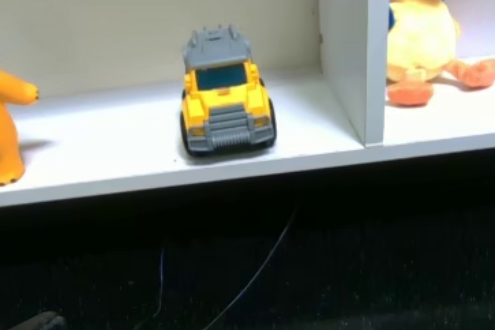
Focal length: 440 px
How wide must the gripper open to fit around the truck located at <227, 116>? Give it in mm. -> 53 millimetres
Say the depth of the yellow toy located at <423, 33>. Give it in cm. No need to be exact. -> 32 centimetres
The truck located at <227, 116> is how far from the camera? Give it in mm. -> 277 millimetres
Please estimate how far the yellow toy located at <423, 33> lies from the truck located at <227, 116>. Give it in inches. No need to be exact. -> 7 inches
